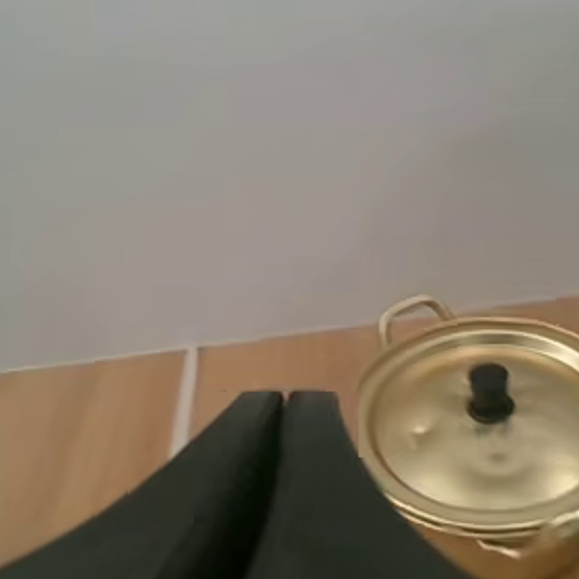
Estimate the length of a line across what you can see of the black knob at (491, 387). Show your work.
True span ~ 3.3 cm
Endpoints: (491, 363), (491, 423)
Apparent span = 423 - 363 = 60 px
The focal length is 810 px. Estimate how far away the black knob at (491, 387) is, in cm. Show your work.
Depth = focal length * true span / apparent span = 810 * 3.3 / 60 = 44.5 cm
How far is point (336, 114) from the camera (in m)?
0.575
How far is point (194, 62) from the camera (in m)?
0.549
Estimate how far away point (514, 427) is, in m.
0.442
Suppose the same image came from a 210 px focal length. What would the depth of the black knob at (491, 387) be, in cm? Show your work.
Depth = focal length * true span / apparent span = 210 * 3.3 / 60 = 11.6 cm
